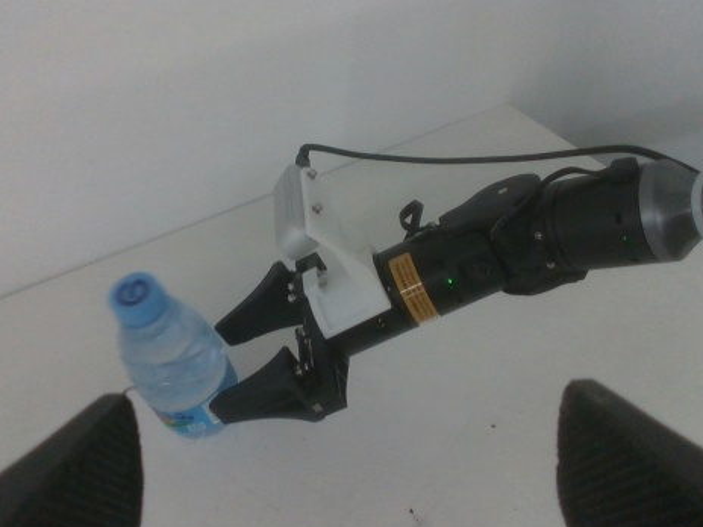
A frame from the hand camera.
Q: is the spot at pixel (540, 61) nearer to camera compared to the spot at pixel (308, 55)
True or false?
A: false
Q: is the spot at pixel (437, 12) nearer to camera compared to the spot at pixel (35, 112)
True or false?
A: false
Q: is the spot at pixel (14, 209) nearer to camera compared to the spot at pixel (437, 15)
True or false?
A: true
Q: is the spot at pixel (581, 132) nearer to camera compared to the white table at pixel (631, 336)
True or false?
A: false
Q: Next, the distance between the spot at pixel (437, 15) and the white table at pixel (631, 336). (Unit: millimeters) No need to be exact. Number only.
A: 383
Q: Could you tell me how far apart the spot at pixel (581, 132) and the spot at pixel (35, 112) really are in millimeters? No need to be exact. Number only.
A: 759
